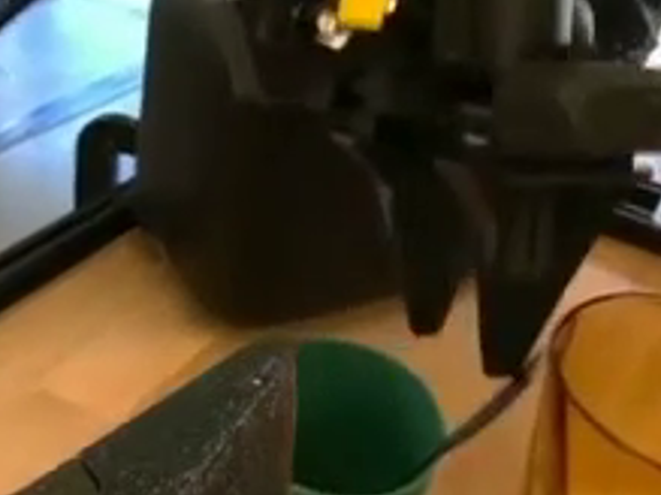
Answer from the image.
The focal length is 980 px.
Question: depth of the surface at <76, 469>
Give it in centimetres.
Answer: 7.6 centimetres.

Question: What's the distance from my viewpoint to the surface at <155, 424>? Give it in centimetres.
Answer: 8.4 centimetres.

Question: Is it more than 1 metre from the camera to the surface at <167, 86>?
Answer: No.

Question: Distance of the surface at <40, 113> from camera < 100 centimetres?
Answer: No.

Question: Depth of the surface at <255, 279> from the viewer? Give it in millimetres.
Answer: 521 millimetres.

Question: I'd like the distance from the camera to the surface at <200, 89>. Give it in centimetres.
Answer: 48.8 centimetres.

